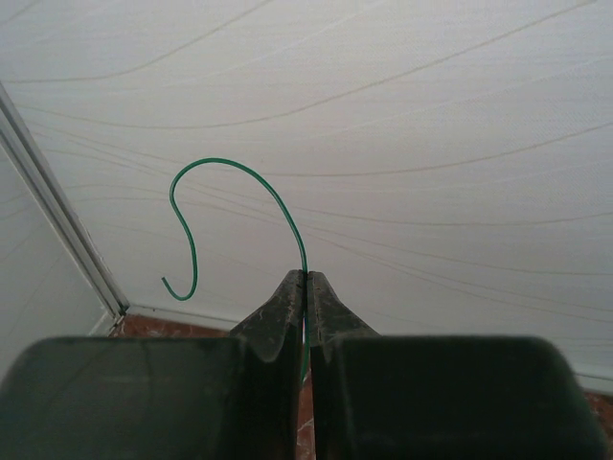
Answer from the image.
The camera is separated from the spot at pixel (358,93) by 39 cm.
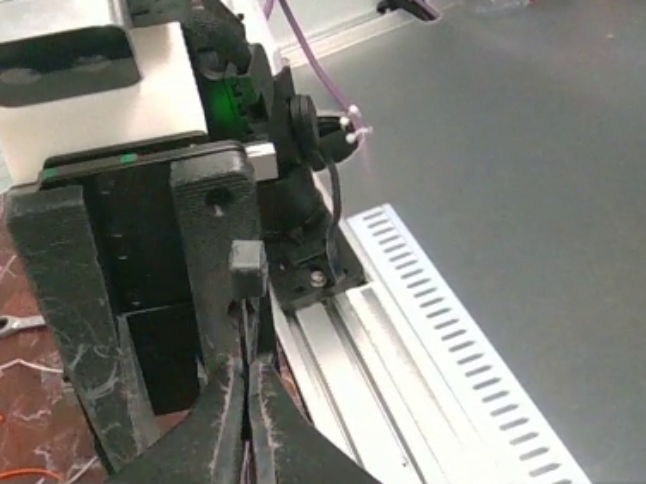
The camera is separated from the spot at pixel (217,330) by 19 cm.
